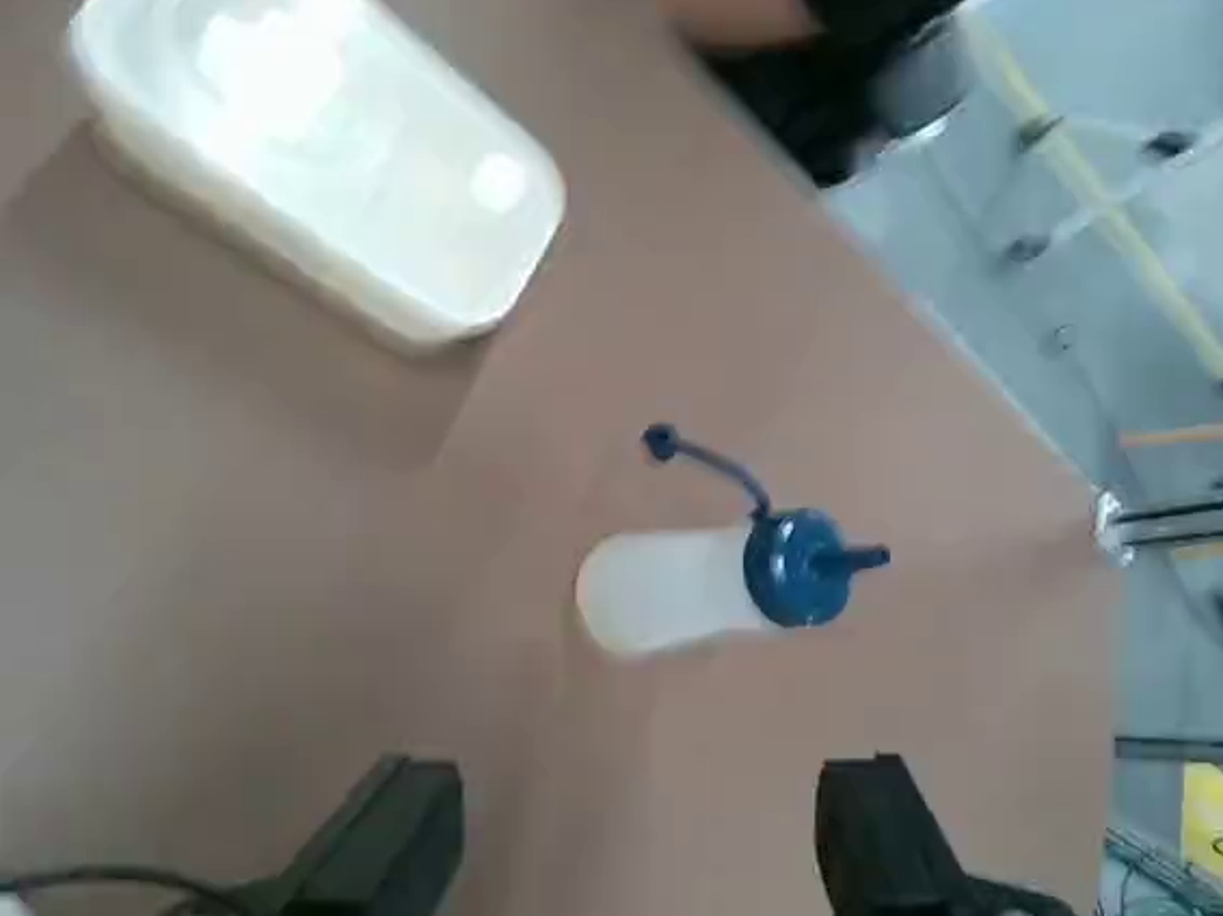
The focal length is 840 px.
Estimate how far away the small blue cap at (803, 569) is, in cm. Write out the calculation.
Physical span ~ 5.3 cm
Edge pixels: (749, 538), (848, 595)
Span in pixels = sqrt((848 - 749)**2 + (595 - 538)**2) = 114 px
Distance from the camera = focal length * physical span / span in pixels = 840 * 5.3 / 114 = 39.1 cm
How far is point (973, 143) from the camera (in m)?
2.374
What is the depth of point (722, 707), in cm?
53.0
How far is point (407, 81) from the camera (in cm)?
39.8
